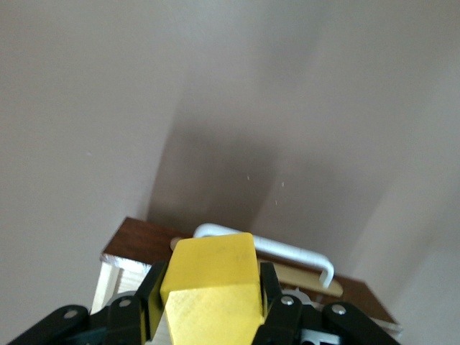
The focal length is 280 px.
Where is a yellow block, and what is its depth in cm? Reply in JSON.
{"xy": [210, 291], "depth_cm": 13.7}
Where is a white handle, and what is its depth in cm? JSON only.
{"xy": [313, 259], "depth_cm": 31.4}
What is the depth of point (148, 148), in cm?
39.9
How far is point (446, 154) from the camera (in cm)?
41.8
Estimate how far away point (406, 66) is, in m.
0.37
